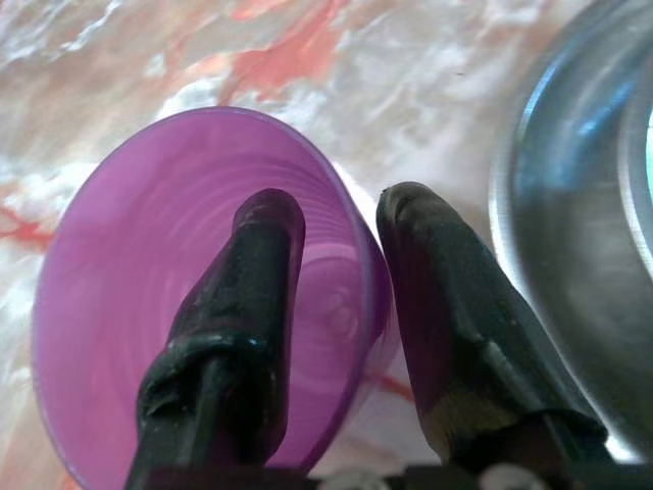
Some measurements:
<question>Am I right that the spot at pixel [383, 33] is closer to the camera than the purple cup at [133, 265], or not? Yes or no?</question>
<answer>No.</answer>
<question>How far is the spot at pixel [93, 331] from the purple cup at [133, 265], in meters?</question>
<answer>0.023m.</answer>
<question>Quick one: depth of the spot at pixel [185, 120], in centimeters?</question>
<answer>11.8cm.</answer>
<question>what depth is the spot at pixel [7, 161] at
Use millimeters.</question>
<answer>264mm.</answer>
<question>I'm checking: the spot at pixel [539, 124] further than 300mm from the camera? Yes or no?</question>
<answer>No.</answer>
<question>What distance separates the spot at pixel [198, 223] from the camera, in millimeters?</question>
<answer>141mm.</answer>
